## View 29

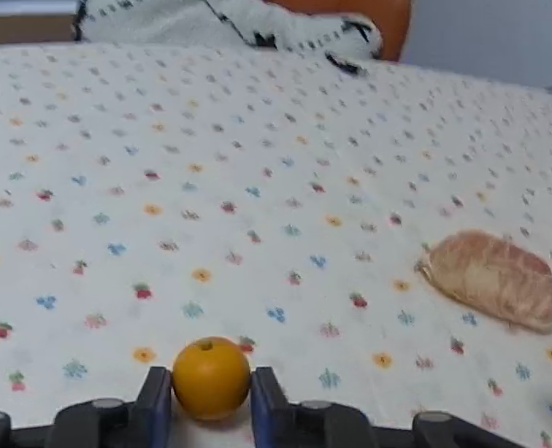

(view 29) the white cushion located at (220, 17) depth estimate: 0.783 meters
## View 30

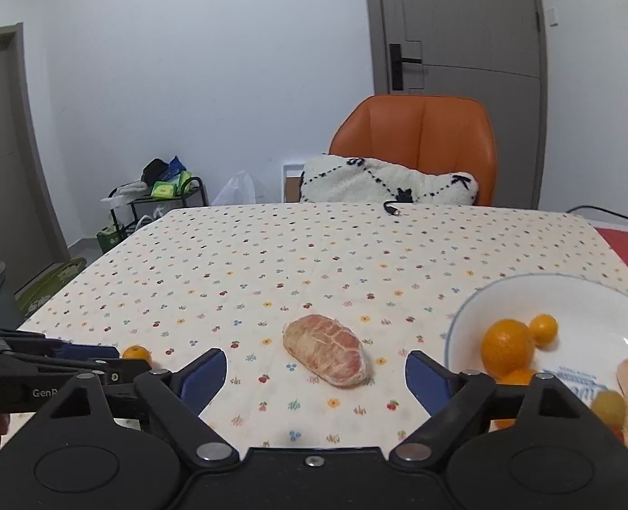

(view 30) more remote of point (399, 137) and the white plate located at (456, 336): point (399, 137)
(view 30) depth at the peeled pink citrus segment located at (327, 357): 0.221 meters
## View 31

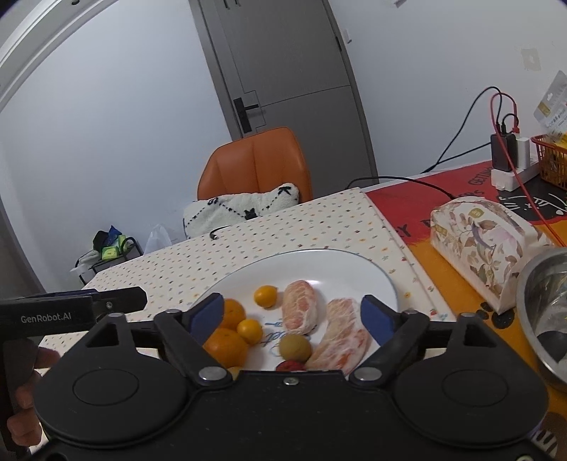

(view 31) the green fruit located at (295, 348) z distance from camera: 0.199 meters
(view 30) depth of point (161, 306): 0.314 meters
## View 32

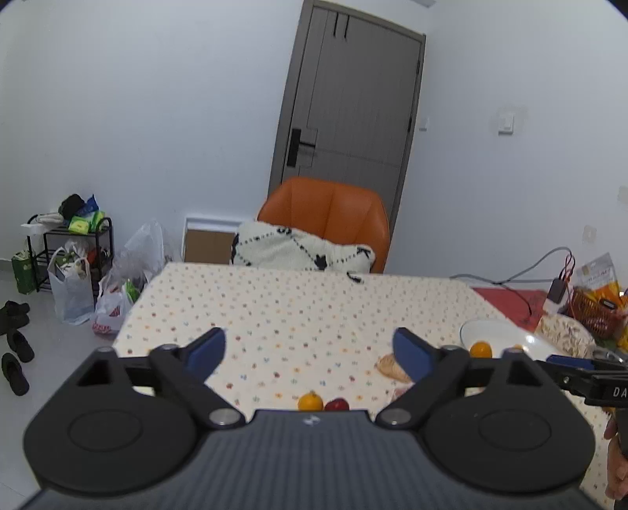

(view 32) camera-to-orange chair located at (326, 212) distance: 1.086 meters
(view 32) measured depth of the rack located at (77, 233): 1.298 meters
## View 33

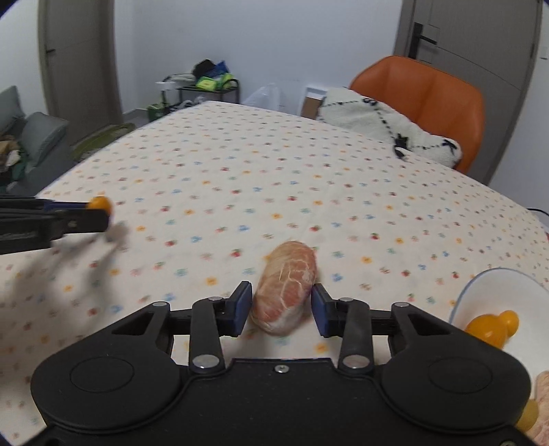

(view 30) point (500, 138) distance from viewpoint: 1.445 meters
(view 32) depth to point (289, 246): 0.952 meters
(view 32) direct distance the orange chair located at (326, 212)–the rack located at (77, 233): 1.439 meters
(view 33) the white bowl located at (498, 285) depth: 0.153 meters
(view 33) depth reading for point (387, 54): 1.168 meters
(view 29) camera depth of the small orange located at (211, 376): 0.146 meters
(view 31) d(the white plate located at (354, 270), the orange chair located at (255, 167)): 0.815 meters
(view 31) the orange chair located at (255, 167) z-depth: 0.992 meters
